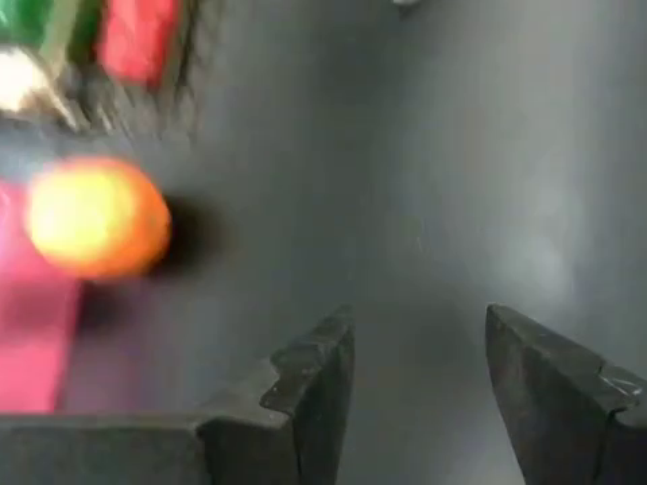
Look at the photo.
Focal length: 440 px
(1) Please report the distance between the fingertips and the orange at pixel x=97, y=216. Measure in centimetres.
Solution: 22.4 cm, roughly.
